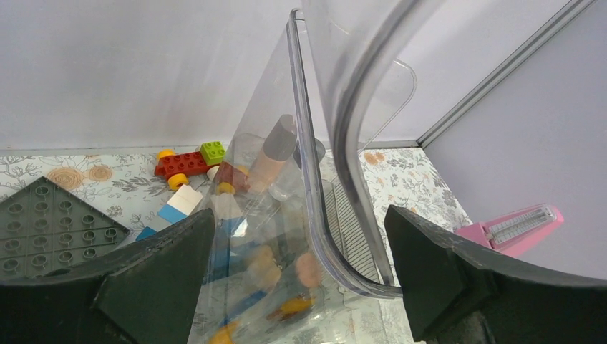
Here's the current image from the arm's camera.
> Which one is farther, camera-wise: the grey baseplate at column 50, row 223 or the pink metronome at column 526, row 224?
The pink metronome is further away.
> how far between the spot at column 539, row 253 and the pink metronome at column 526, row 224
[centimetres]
Roughly 20.9cm in a straight line.
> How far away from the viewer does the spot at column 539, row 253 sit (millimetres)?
774mm from the camera.
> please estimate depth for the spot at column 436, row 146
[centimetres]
I'd estimate 96.4cm.
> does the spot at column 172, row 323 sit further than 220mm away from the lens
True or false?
False
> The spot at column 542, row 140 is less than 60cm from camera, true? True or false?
False
